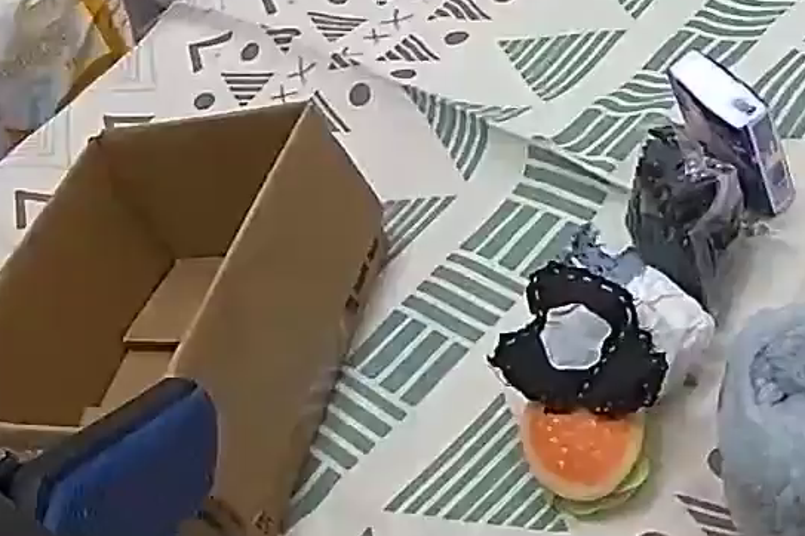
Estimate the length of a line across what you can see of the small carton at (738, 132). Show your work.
Real size: about 8.2 cm
Edges: (680, 56), (791, 201)
Size in pixels = sqrt((791 - 680)^2 + (201 - 56)^2) = 183 px
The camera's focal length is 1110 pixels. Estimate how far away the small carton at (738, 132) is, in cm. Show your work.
Distance from the camera = focal length * real size / size in pixels = 1110 * 8.2 / 183 = 49.7 cm
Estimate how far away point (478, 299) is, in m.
0.51
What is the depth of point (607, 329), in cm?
40.9
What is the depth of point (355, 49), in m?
0.70
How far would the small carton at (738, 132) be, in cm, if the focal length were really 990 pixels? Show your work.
Distance from the camera = focal length * real size / size in pixels = 990 * 8.2 / 183 = 44.4 cm
